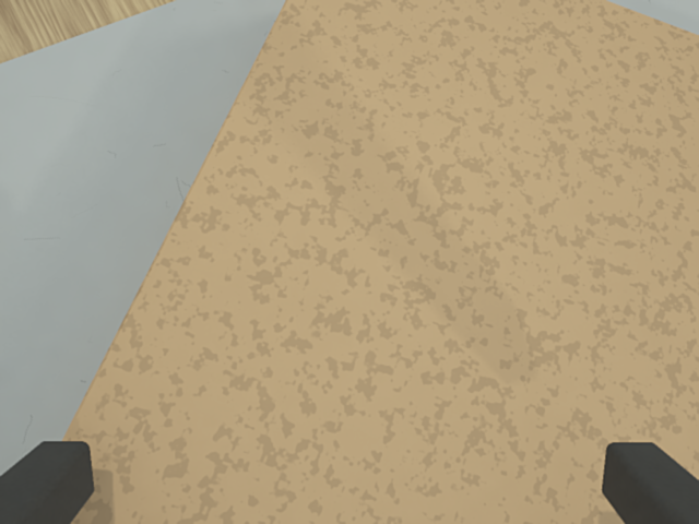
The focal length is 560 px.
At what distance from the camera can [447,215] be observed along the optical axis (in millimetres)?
145

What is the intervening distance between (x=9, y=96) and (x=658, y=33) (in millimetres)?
213

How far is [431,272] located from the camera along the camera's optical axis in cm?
13.9

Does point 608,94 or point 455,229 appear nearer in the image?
point 455,229

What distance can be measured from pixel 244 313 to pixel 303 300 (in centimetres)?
1.4

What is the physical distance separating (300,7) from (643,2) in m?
0.169

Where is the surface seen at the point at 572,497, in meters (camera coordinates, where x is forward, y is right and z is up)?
(0.125, 0.050, -0.053)

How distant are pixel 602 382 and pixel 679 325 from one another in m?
0.028

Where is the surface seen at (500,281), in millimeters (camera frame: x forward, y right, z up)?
(140, 38, -5)

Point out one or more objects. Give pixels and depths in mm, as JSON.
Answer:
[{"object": "box", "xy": [418, 276], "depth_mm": 138}]

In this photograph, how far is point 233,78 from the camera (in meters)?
0.201

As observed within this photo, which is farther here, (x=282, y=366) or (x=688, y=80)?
(x=688, y=80)

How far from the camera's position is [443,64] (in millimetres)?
161

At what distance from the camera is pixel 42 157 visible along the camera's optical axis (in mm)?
181

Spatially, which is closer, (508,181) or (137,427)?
(137,427)

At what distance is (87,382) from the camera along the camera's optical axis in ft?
0.523

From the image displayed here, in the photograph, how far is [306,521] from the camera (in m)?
0.116

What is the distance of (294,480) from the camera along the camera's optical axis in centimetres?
11.8
